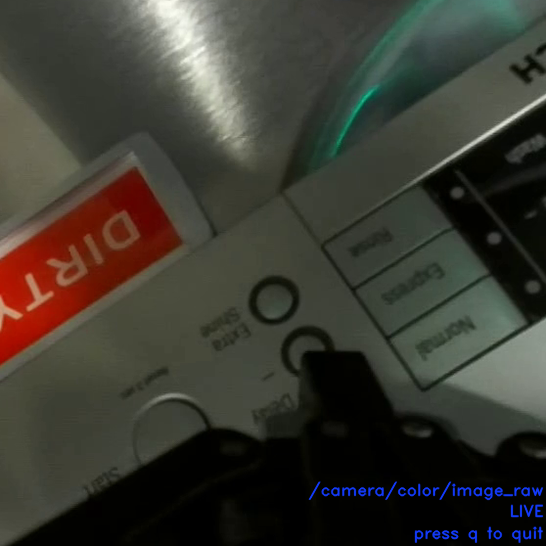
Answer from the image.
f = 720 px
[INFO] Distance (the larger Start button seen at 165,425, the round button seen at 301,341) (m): 0.04
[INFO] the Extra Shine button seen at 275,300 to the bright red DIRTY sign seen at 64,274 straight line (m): 0.07
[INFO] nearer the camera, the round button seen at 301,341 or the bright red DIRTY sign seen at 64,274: round button
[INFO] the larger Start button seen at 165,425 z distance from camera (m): 0.19
